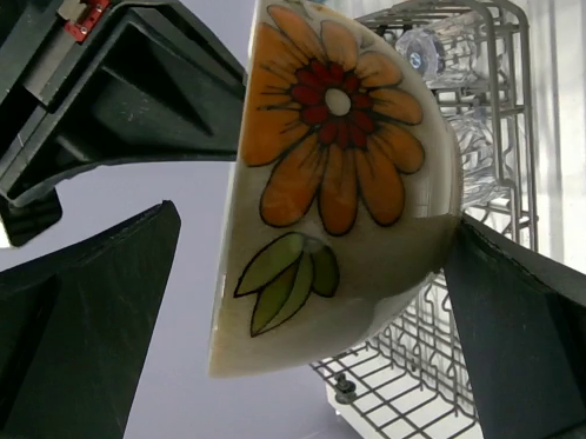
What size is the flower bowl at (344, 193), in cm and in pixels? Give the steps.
Real size: about 8.3 cm
Edge pixels: (325, 355), (365, 28)
Size in the image = sqrt((365 - 325)^2 + (355 - 28)^2) = 329 px
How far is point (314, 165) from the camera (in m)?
0.09
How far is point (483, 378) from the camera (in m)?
0.11
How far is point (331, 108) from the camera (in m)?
0.10
